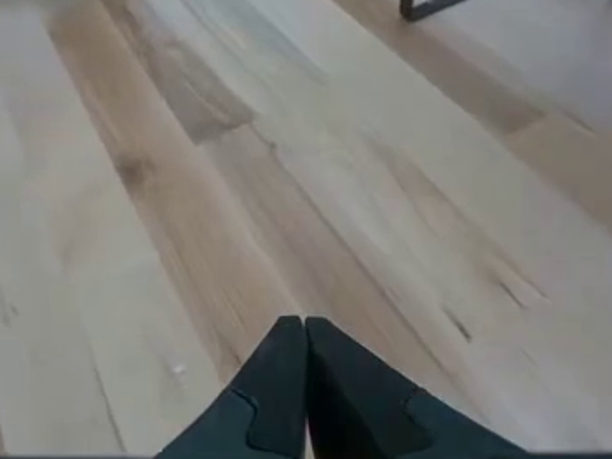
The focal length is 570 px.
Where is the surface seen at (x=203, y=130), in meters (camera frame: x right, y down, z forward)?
(-0.058, -0.055, 0.313)

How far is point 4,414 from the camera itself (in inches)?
8.56

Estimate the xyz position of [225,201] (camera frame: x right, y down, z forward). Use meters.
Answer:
(-0.040, -0.014, 0.279)

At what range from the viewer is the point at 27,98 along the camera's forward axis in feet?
1.124

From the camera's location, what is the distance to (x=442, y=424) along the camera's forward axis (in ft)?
0.217

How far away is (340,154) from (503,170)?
0.255 feet

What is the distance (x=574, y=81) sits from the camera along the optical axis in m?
0.316

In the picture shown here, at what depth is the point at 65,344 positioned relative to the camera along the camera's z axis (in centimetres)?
23.6

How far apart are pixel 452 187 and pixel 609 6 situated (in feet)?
0.570

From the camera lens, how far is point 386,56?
339 millimetres

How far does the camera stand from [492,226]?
0.856 feet

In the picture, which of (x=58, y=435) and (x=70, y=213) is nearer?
(x=58, y=435)

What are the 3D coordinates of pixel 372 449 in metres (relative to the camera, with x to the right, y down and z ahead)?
(0.007, 0.025, 0.066)

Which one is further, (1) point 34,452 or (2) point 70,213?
(2) point 70,213

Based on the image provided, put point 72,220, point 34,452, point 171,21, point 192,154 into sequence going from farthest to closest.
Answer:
point 171,21, point 192,154, point 72,220, point 34,452

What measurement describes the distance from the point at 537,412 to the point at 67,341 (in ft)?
0.620

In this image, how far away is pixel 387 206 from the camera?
27.1cm

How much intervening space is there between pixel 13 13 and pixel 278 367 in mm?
430

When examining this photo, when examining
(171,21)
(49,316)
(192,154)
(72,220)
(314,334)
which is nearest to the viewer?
(314,334)

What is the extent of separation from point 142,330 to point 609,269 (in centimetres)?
19.6

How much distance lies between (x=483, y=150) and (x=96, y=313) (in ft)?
0.656

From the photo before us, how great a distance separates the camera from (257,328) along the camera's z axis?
236 millimetres

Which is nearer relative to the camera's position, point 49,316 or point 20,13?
point 49,316
